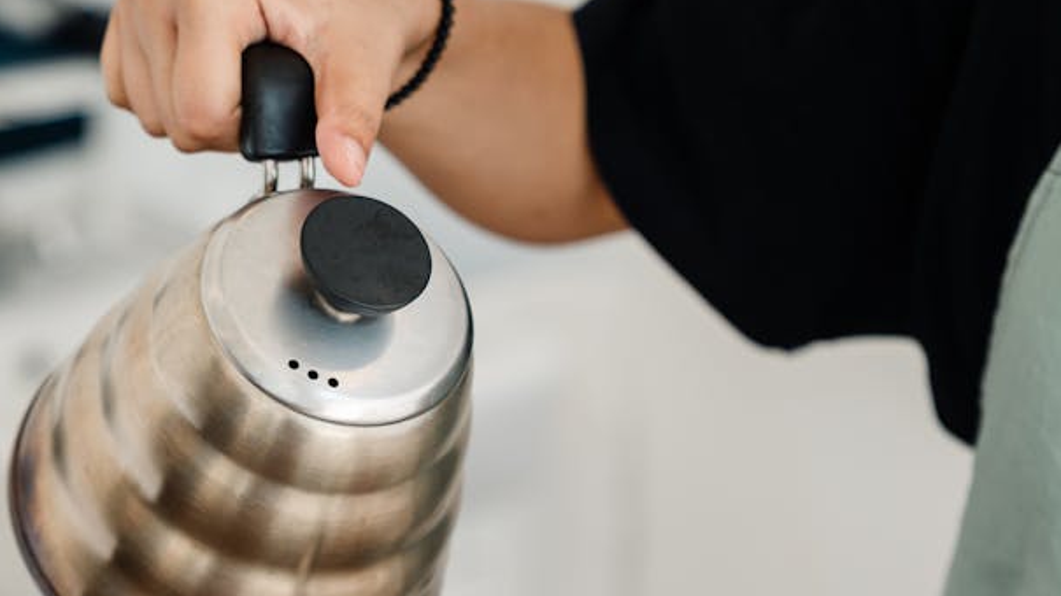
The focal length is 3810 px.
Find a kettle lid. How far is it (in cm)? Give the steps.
Position in the image: (335, 307)
Opposite edges: (209, 239), (462, 376)
Size in the image = √((462 - 209)² + (376 - 239)²) = 288 px
Real size ≈ 8.5 cm
Distance from the camera = focal length · real size / size in the image = 3810 · 8.5 / 288 = 112.4 cm
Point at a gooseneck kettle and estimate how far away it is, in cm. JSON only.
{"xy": [263, 453], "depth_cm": 113.6}
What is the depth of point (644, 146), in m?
1.44
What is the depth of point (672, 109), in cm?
143.2
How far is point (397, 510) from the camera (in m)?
1.18
